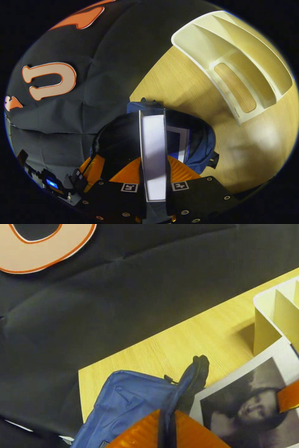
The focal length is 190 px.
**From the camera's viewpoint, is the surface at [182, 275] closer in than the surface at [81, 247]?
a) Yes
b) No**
b

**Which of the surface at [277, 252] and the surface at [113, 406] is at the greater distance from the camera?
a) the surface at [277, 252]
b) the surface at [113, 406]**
a

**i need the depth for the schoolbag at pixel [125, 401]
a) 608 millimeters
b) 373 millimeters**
b

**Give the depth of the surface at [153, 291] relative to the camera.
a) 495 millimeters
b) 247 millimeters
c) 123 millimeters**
a

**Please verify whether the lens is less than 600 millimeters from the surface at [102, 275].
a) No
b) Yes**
b

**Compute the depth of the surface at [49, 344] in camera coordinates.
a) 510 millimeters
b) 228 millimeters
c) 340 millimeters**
a

